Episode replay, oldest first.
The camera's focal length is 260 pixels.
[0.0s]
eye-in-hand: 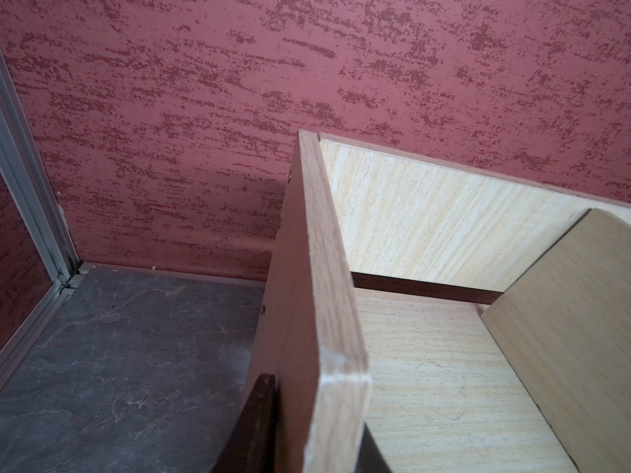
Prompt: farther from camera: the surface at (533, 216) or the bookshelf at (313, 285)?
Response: the surface at (533, 216)

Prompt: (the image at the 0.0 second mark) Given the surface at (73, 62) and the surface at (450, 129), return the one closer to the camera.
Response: the surface at (73, 62)

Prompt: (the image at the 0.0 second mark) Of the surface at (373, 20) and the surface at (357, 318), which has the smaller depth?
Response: the surface at (357, 318)

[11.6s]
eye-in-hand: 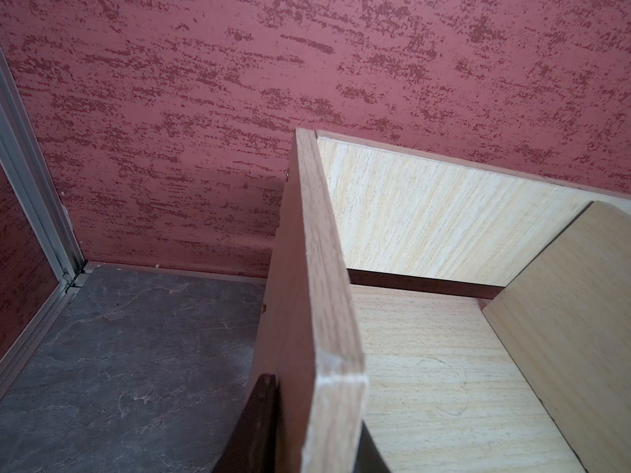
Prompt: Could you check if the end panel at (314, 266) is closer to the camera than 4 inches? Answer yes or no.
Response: yes

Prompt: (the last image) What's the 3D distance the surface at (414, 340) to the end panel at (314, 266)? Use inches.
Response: 6 inches

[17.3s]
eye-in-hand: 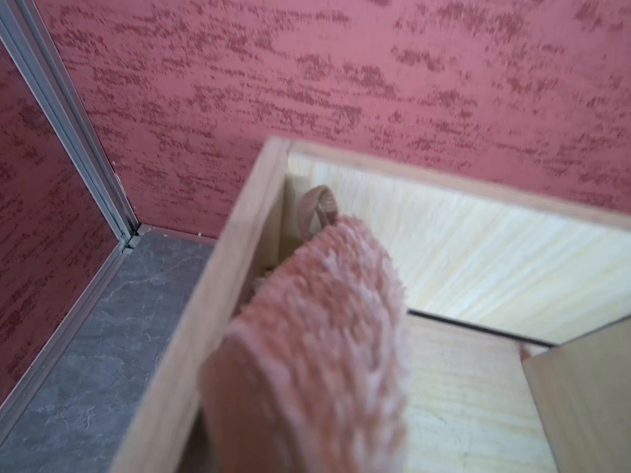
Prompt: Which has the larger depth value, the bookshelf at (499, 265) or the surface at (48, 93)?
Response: the surface at (48, 93)

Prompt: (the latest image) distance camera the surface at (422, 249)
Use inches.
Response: 5 inches

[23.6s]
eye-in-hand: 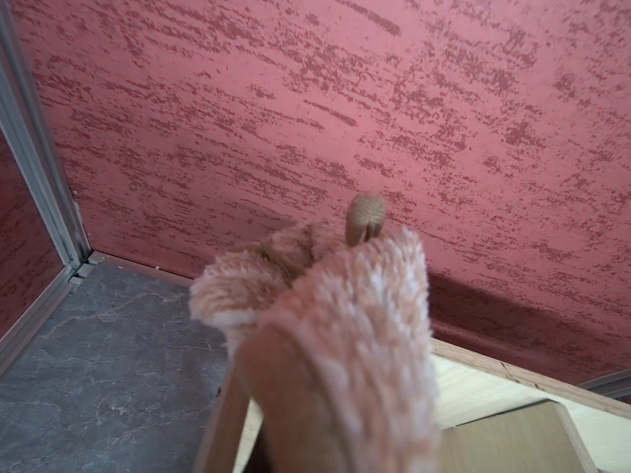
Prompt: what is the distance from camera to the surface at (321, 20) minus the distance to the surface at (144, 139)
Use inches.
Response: -4 inches

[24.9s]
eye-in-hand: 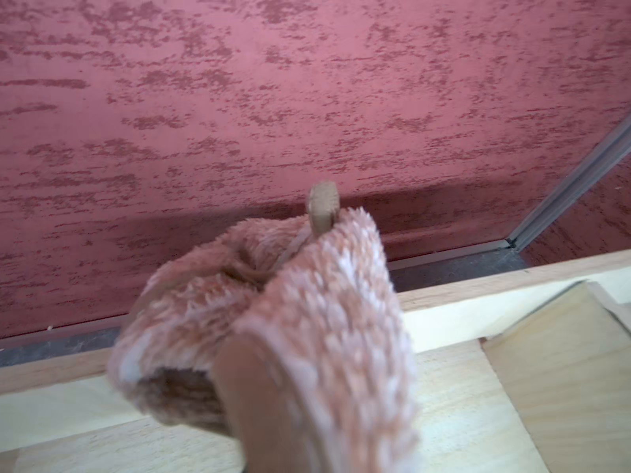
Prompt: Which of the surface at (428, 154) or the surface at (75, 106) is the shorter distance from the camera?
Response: the surface at (75, 106)

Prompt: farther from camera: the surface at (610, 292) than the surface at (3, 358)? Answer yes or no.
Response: no

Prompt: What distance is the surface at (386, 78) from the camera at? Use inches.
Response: 12 inches

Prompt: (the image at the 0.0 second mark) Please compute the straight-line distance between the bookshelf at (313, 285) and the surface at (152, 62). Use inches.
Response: 15 inches

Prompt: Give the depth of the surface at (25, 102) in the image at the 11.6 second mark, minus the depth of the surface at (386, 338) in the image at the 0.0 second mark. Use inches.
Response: 5 inches

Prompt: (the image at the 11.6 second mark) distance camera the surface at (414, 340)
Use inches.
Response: 8 inches

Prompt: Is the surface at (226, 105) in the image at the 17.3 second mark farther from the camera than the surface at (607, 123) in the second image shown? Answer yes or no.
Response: no

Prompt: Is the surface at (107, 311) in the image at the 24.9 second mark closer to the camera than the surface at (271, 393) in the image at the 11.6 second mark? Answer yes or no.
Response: no

